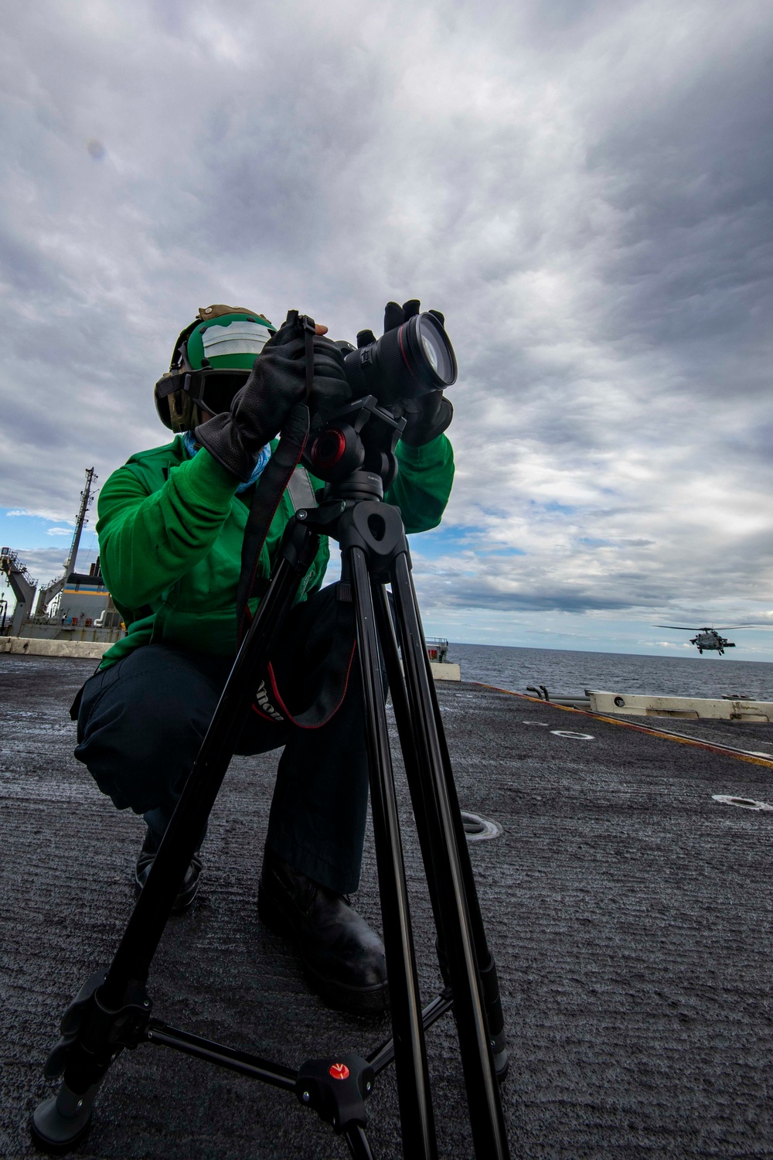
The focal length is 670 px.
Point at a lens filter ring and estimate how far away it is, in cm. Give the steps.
Position in the image: (427, 352)
Endpoints: (413, 317), (443, 389)
Size in pixels = √((443 − 413)² + (389 − 317)²) = 78 px
Real size ≈ 8.4 cm
Distance from the camera = focal length × real size / size in pixels = 670 × 8.4 / 78 = 72.2 cm
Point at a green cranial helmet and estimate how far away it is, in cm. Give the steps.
Position in the image: (210, 364)
Endpoints: (164, 424), (250, 310)
Size in pixels = √((250 − 164)² + (424 − 310)²) = 143 px
Real size ≈ 22.5 cm
Distance from the camera = focal length × real size / size in pixels = 670 × 22.5 / 143 = 105.4 cm
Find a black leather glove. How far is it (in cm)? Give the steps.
Position in the image: (271, 398)
Endpoints: (215, 456), (329, 340)
Size in pixels = √((329 − 215)² + (456 − 340)²) = 163 px
Real size ≈ 17.7 cm
Distance from the camera = focal length × real size / size in pixels = 670 × 17.7 / 163 = 72.8 cm
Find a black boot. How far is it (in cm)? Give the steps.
Position in the image: (325, 937)
Endpoints: (263, 858), (384, 1011)
Size in pixels = √((384 − 263)² + (1011 − 858)²) = 195 px
Real size ≈ 24.8 cm
Distance from the camera = focal length × real size / size in pixels = 670 × 24.8 / 195 = 85.2 cm
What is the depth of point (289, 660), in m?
1.043
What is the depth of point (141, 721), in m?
0.891
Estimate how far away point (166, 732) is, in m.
0.887
